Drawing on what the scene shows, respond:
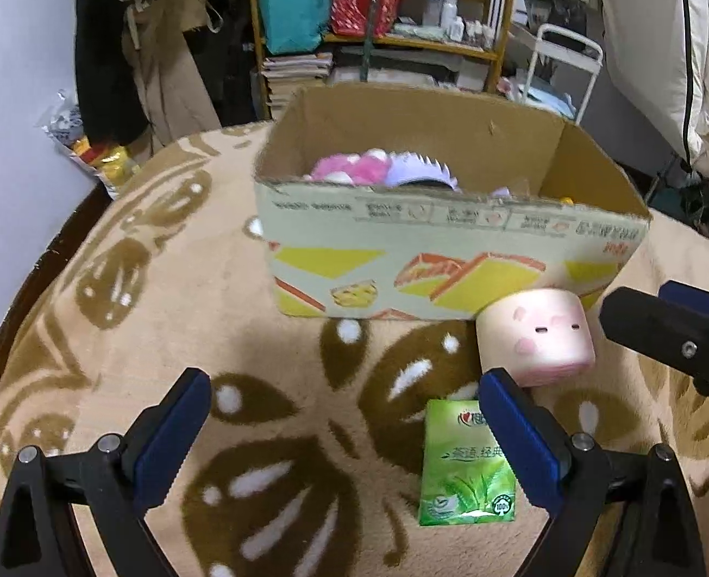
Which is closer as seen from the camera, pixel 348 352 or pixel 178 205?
pixel 348 352

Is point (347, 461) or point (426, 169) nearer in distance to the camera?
point (347, 461)

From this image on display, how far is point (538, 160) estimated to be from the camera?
0.27 metres

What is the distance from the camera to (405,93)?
23.1 cm

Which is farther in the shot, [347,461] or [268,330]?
[268,330]

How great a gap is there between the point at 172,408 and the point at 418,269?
0.14 meters

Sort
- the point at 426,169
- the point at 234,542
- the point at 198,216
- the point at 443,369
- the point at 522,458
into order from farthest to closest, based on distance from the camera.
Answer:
the point at 198,216 > the point at 426,169 > the point at 443,369 > the point at 234,542 > the point at 522,458

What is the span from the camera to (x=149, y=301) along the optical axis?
240 millimetres

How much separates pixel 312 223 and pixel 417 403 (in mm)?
129

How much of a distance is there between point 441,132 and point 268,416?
0.836ft

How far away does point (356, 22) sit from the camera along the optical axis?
2.199 ft

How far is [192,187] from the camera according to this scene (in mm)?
316

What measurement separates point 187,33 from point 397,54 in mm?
612

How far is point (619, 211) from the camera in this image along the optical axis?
0.602 feet

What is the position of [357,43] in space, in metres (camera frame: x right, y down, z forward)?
(0.014, -0.682, 0.754)

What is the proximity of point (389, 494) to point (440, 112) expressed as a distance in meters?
0.28

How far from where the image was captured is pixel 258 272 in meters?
0.25

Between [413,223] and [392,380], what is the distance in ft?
0.35

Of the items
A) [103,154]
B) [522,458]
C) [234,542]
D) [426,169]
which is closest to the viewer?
[522,458]

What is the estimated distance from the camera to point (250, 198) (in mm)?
305

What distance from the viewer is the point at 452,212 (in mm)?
150

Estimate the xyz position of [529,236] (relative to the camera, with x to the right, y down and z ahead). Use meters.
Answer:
(0.094, -0.027, 0.160)

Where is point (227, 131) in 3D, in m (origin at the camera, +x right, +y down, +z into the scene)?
(-0.181, -0.224, 0.420)
